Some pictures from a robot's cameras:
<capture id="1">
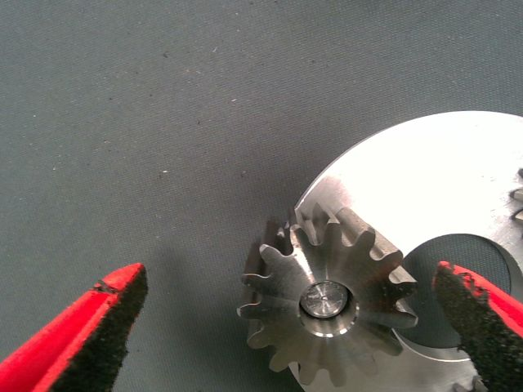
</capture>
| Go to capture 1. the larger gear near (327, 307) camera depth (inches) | 4 |
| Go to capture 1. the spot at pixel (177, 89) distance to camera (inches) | 5 |
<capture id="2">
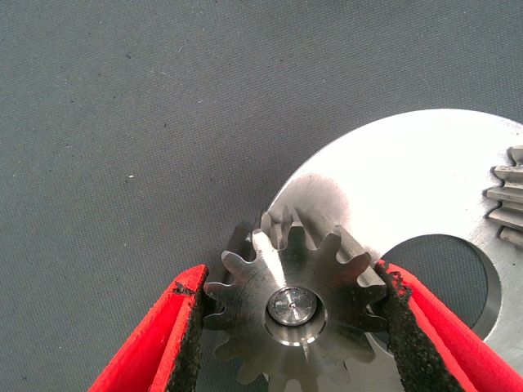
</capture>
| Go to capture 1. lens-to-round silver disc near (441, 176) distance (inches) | 4 |
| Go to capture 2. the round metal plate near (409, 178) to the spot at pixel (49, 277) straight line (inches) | 5 |
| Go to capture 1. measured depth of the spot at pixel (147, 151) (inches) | 5 |
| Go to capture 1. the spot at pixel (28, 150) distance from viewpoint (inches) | 5 |
